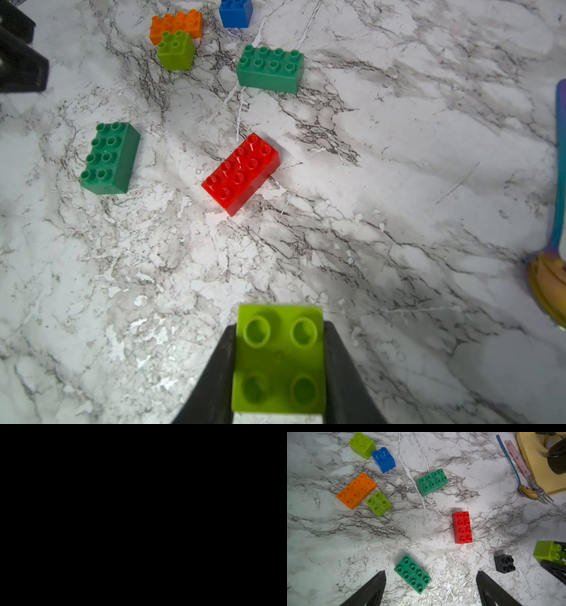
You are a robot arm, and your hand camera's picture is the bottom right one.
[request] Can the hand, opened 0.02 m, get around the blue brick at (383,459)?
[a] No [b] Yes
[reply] [a] No
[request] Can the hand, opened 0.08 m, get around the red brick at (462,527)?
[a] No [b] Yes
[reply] [b] Yes
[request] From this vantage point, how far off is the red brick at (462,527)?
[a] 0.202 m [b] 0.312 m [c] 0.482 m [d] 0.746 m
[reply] [a] 0.202 m
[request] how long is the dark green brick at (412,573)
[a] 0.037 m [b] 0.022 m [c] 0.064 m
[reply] [c] 0.064 m
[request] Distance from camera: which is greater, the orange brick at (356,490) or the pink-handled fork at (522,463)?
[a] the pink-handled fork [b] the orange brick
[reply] [a] the pink-handled fork
